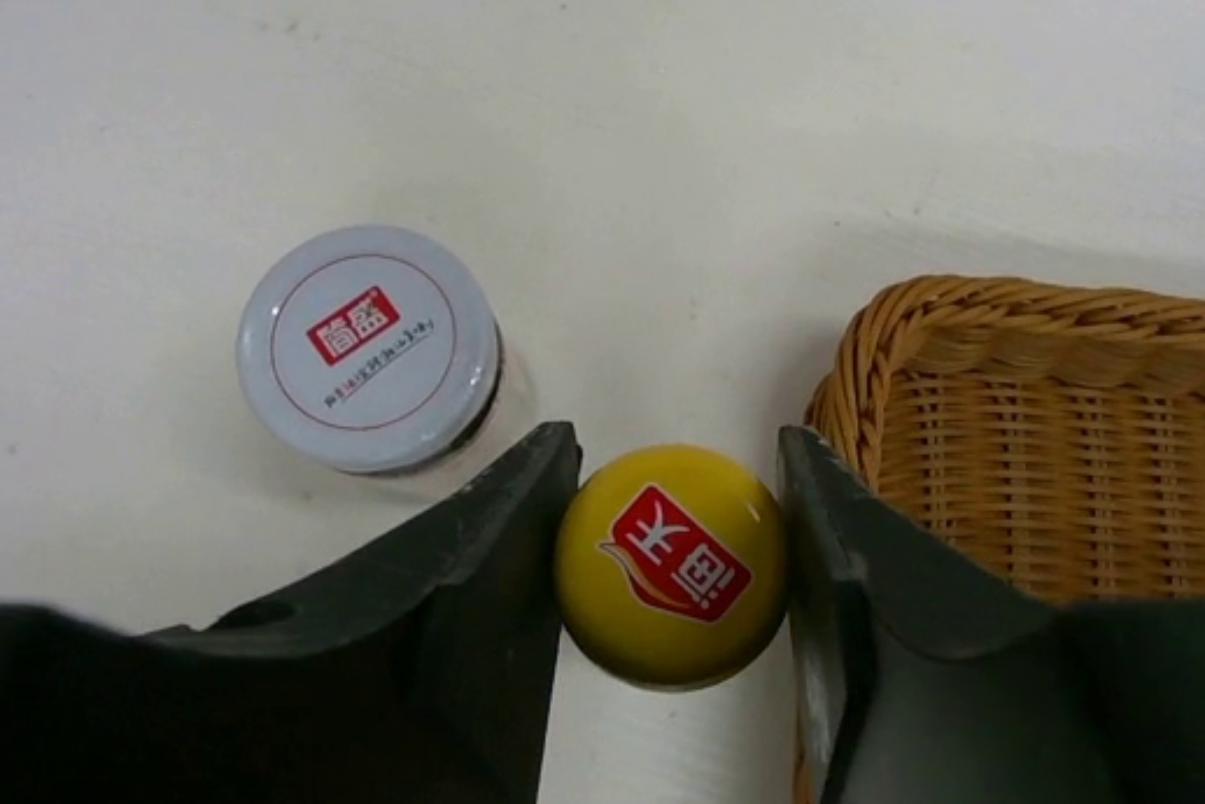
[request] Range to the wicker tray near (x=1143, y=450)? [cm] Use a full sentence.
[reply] Measured from the camera, the wicker tray near (x=1143, y=450) is 32.2 cm away.
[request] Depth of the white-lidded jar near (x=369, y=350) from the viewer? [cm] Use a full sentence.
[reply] In this image, the depth of the white-lidded jar near (x=369, y=350) is roughly 22.0 cm.
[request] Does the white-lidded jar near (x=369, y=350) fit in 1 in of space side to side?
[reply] No.
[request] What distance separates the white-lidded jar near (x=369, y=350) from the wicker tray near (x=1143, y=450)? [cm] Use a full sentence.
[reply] Measured point to point, the white-lidded jar near (x=369, y=350) and the wicker tray near (x=1143, y=450) are 26.1 cm apart.
